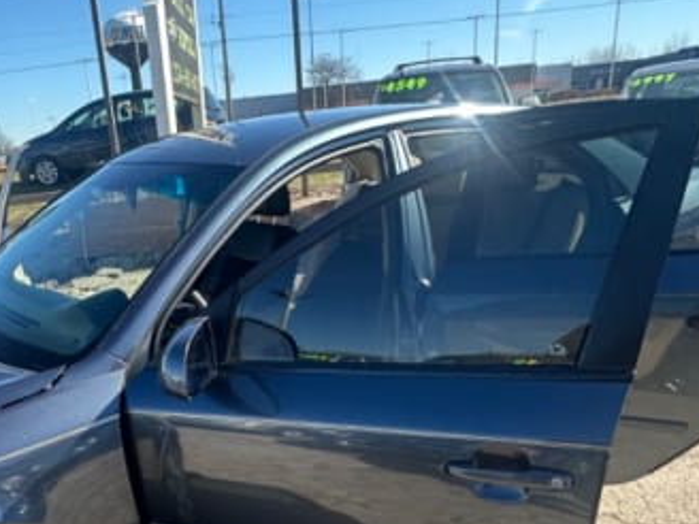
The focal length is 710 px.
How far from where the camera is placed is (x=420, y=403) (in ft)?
5.74

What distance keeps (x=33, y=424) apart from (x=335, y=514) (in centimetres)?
85

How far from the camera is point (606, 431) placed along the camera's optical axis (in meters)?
1.60

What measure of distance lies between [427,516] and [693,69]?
8599 millimetres

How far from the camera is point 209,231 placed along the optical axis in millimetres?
2165

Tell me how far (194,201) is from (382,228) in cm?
62

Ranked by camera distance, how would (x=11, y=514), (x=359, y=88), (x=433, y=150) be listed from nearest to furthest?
(x=11, y=514)
(x=433, y=150)
(x=359, y=88)

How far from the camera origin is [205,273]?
222 cm

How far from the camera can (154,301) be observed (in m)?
2.05

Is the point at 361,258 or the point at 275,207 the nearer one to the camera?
the point at 361,258

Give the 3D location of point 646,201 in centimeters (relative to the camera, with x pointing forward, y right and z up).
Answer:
(185, 67, 12)

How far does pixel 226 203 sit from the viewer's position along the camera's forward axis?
2230 mm

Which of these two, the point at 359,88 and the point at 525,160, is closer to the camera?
the point at 525,160

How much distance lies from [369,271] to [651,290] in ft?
2.54

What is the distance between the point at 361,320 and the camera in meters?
2.08

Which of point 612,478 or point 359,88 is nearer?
point 612,478

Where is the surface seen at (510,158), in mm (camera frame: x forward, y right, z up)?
(2282, 445, 275)

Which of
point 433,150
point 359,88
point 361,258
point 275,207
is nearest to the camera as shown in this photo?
point 361,258

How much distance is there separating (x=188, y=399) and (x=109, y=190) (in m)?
1.24

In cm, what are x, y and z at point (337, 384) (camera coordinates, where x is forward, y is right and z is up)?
(184, -4, -33)

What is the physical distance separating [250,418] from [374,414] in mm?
331

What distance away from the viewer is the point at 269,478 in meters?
1.84

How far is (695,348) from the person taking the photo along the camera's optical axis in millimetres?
2781
